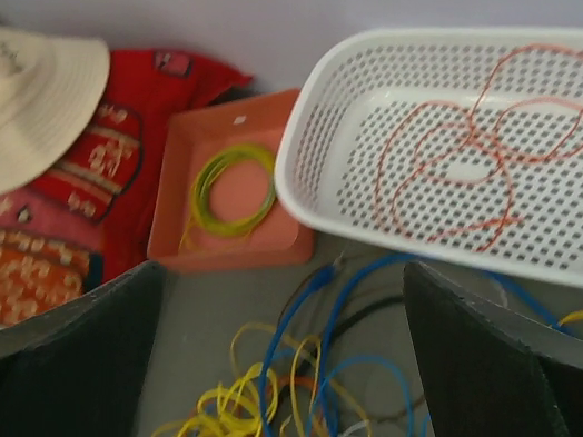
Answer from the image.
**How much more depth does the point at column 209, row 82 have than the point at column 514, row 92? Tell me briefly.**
Looks like 10.9 centimeters.

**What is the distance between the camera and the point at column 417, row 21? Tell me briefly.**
Close to 45.4 centimeters.

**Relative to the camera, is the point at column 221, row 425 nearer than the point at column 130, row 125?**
yes

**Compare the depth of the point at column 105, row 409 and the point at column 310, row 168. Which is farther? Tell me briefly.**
Probably the point at column 310, row 168.

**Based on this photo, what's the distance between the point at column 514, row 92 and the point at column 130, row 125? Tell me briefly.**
43.6 centimeters or so.

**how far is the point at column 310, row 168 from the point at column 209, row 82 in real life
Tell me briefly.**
Around 20.0 centimeters, point to point.

